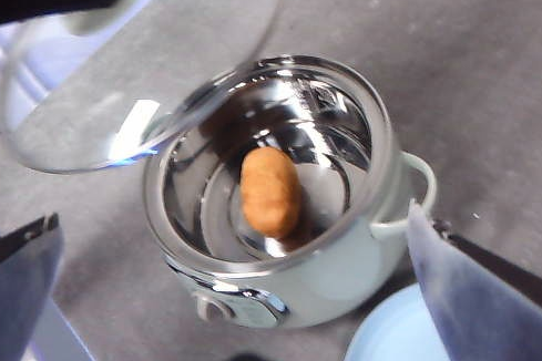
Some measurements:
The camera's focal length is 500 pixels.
Work out how far the gripper fingertips are from the potato near column 271, row 192. I need it in centimeters.
32.7 centimetres
